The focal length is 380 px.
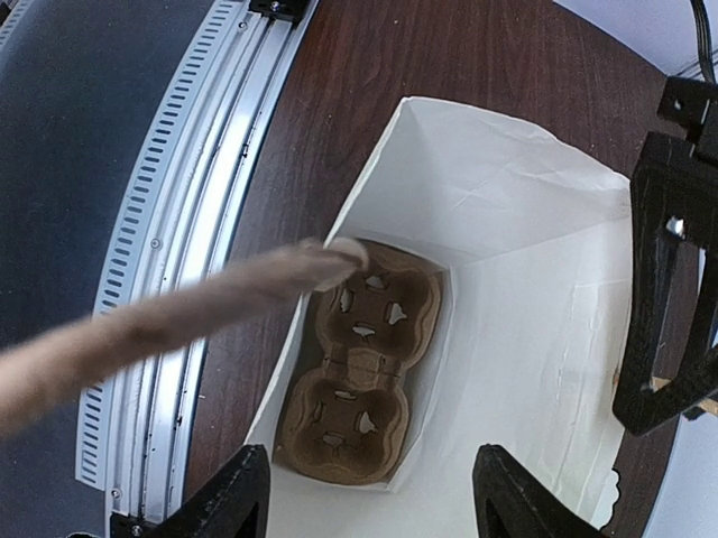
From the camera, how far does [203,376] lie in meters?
0.335

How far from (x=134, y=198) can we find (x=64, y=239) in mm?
94

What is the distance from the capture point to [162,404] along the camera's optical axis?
1.060ft

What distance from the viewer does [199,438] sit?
32.7 cm

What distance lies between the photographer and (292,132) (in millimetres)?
377

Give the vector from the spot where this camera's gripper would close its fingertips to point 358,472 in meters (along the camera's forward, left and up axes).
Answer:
(0.219, 0.007, -0.132)

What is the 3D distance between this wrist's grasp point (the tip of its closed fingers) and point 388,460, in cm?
25.9

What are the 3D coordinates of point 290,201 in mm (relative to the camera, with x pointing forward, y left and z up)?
(369, 74, 65)

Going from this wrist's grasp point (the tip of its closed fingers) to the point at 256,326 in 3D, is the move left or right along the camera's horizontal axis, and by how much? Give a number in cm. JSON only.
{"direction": "left", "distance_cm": 10.5}

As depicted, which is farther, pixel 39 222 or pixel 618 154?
pixel 618 154

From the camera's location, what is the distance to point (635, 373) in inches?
3.72

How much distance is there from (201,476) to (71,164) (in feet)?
1.196

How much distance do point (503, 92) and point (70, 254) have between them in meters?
0.543

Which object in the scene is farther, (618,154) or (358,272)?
(618,154)

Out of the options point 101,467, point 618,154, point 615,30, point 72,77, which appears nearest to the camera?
point 101,467

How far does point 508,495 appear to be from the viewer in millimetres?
72

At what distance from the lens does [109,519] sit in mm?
290

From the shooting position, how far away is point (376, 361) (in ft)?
1.190

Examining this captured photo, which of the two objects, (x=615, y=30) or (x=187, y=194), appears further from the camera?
(x=615, y=30)

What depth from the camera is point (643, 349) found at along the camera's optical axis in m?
0.093

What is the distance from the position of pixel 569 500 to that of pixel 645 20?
78.5cm

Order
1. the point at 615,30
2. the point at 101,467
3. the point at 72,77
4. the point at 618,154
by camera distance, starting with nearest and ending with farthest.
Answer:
the point at 101,467
the point at 72,77
the point at 618,154
the point at 615,30

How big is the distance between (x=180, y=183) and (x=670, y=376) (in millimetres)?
717

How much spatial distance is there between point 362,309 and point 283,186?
0.145m

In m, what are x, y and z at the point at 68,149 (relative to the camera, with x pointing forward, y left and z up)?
(0.326, 0.334, 0.132)

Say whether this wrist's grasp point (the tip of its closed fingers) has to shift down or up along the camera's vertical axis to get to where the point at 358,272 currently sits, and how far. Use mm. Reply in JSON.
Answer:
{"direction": "up", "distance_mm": 48}

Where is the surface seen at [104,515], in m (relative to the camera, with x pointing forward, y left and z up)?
(0.290, 0.288, -0.276)
